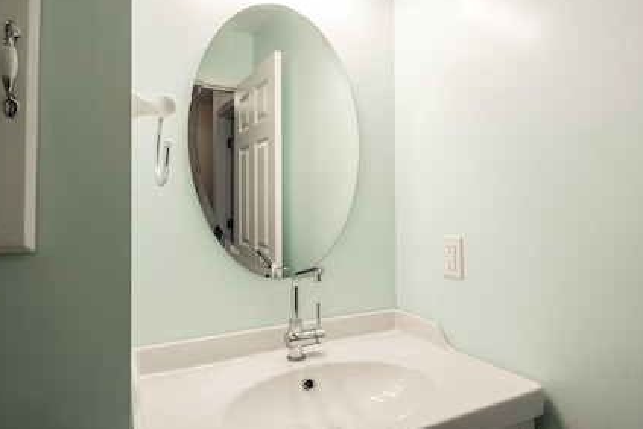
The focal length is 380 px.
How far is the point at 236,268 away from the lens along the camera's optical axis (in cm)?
107

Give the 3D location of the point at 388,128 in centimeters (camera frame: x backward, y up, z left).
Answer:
(-131, 30, -23)

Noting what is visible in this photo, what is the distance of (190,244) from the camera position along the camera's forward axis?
3.29 ft

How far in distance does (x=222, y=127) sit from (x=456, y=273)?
776 mm

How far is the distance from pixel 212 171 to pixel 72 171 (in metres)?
0.57

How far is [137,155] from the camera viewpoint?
3.01 feet

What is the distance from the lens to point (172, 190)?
0.98 m

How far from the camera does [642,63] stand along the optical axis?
73 cm

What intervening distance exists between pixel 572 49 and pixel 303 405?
1.04 m

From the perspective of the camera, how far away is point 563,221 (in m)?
0.87

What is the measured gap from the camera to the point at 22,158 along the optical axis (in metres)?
0.42

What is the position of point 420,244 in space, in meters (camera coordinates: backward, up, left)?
(-1.24, -0.09, -0.31)

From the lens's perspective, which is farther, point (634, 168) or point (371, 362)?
point (371, 362)

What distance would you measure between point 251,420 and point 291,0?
45.5 inches

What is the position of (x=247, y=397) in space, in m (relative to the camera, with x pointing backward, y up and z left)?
(-0.91, -0.43, 0.18)

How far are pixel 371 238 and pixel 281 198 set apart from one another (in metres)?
0.35

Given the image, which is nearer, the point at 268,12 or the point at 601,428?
the point at 601,428

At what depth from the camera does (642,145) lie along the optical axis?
74 centimetres

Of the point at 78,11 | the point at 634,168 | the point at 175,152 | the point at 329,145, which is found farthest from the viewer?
the point at 329,145

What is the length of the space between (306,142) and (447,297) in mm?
624

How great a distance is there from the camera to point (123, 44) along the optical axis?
1.59 feet

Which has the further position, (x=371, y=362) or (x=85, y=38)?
(x=371, y=362)

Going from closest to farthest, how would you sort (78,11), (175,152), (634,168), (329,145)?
(78,11)
(634,168)
(175,152)
(329,145)
